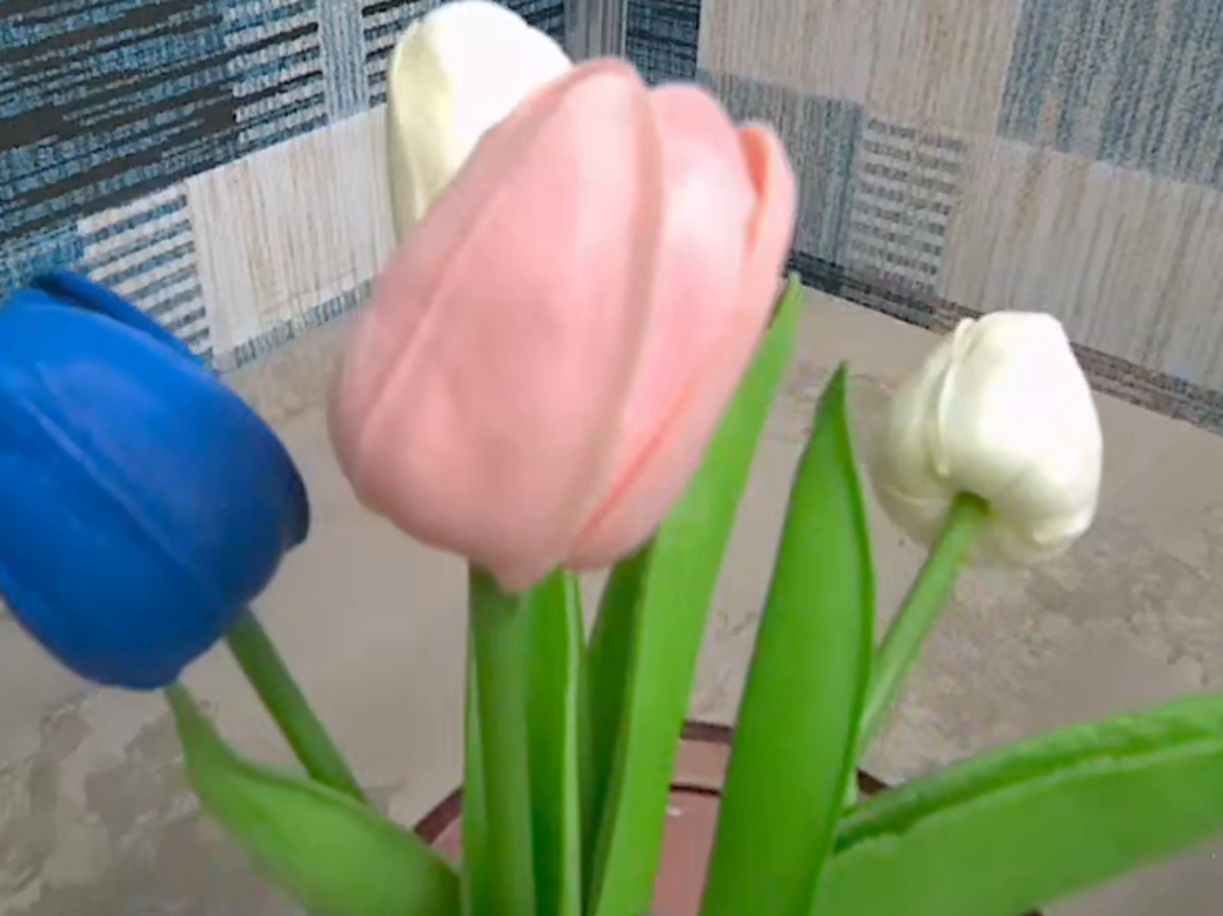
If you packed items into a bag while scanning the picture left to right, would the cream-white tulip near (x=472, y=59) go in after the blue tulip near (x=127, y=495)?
yes
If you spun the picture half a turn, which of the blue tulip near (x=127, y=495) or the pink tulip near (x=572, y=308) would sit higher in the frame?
the blue tulip
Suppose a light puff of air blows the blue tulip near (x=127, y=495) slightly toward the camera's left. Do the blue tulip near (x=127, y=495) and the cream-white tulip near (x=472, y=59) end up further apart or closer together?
further apart
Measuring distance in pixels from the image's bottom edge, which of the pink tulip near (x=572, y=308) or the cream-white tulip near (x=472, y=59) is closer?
the pink tulip
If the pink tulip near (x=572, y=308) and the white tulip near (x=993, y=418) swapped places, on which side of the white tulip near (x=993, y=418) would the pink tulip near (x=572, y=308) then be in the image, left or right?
right
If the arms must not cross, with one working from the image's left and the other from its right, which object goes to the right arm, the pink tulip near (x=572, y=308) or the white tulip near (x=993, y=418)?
the white tulip
